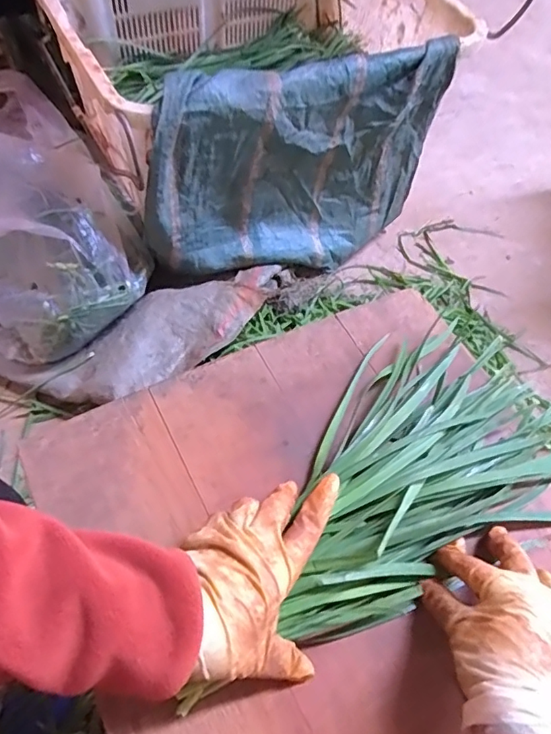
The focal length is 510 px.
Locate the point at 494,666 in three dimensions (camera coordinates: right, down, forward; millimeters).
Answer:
(127, 175, 298)

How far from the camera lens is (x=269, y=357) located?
0.49 meters

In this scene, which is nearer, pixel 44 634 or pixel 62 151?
pixel 44 634

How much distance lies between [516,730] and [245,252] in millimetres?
765

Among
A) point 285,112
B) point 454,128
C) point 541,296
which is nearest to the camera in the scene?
point 285,112

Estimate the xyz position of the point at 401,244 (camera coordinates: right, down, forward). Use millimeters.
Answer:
(263, -258, 1075)

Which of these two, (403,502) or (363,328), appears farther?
(363,328)

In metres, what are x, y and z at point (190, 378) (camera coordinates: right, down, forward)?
(-0.078, 0.011, 0.474)

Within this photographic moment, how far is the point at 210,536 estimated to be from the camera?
35.0 cm

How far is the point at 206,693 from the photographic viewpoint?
34.5 cm

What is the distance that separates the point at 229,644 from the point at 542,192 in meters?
1.24

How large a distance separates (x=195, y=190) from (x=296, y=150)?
0.579 feet

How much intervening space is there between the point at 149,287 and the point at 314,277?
312 millimetres

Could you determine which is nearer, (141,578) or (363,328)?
(141,578)

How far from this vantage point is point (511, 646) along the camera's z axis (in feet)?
1.00

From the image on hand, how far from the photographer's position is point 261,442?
45.0 cm

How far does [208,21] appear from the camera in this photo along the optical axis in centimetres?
101.6

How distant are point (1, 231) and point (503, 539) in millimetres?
748

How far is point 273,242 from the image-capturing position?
92.1 cm

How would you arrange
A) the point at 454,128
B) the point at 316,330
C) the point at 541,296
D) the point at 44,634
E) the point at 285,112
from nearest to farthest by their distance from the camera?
1. the point at 44,634
2. the point at 316,330
3. the point at 285,112
4. the point at 541,296
5. the point at 454,128

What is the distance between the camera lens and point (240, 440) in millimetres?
450

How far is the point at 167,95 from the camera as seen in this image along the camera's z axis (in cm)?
65.2

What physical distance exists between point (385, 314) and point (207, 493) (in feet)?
0.87
